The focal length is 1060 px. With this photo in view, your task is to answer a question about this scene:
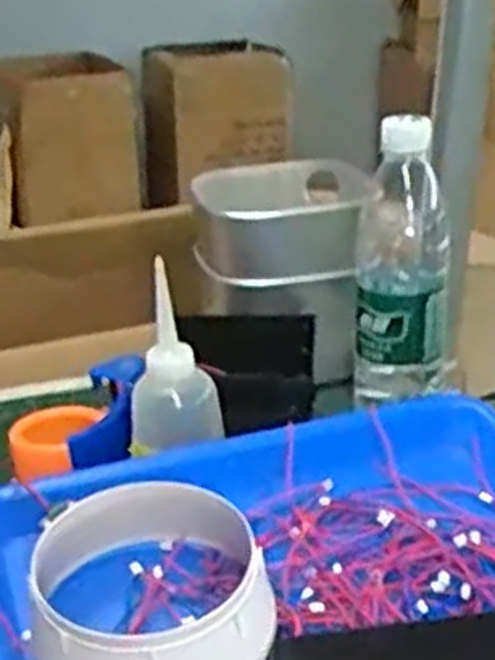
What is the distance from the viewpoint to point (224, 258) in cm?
85.1

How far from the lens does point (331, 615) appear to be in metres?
0.546

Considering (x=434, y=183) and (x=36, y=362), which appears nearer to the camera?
(x=434, y=183)

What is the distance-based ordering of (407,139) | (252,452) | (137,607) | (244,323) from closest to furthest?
(137,607)
(252,452)
(407,139)
(244,323)

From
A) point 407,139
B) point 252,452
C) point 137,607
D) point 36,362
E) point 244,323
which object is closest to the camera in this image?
point 137,607

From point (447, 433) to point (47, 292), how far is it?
2.717 feet

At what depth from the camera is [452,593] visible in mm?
558

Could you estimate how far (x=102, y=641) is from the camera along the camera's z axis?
48.0cm

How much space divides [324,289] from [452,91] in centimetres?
16.8

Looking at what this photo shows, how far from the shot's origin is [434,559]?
1.889 feet

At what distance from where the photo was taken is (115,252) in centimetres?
139.1

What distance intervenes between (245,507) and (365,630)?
0.113m

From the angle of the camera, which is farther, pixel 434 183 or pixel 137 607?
pixel 434 183

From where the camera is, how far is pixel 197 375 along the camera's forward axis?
657 mm

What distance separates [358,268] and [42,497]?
30.8 centimetres

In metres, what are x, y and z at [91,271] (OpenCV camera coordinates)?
(-0.206, -0.076, 1.399)

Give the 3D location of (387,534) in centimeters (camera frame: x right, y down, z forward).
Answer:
(7.9, 11.5, 59.1)

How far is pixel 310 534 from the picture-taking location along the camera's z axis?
598 mm

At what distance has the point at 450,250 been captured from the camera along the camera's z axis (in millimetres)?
747

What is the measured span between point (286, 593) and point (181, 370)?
0.527 feet

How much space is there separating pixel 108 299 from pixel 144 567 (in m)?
0.918

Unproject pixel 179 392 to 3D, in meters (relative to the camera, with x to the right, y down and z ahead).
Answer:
(-0.042, 0.039, 0.652)

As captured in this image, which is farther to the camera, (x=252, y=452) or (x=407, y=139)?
(x=407, y=139)
